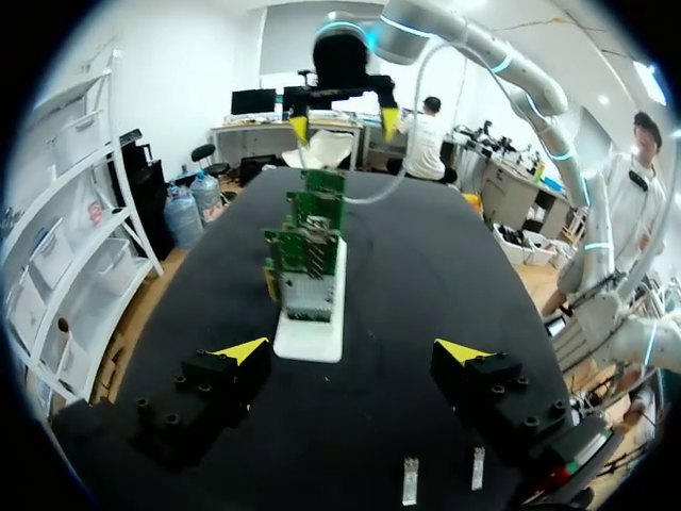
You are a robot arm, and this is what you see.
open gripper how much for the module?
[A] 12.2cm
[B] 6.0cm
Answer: [B]
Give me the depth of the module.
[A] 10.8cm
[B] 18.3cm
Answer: [B]
